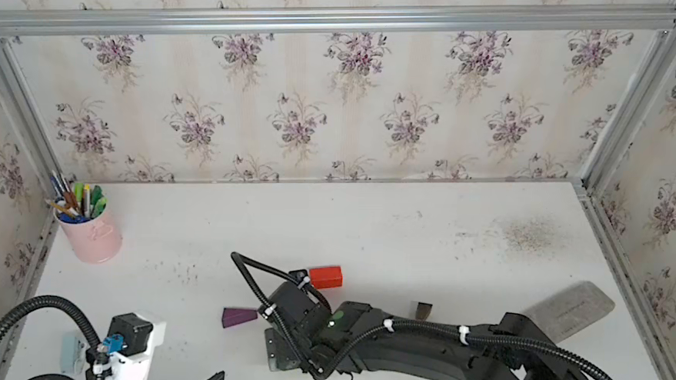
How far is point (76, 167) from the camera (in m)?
1.220
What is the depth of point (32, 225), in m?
1.139
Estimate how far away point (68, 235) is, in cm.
104.2
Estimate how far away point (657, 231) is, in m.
1.081
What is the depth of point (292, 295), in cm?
73.5
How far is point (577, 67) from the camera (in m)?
1.074
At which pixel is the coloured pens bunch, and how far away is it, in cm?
(73, 202), 104.1 cm
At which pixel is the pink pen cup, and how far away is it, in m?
(99, 241), 1.028 m
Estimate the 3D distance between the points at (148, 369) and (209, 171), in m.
0.759
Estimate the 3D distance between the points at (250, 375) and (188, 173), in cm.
49.1
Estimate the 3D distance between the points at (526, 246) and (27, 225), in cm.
100.6
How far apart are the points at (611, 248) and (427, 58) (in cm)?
54.6
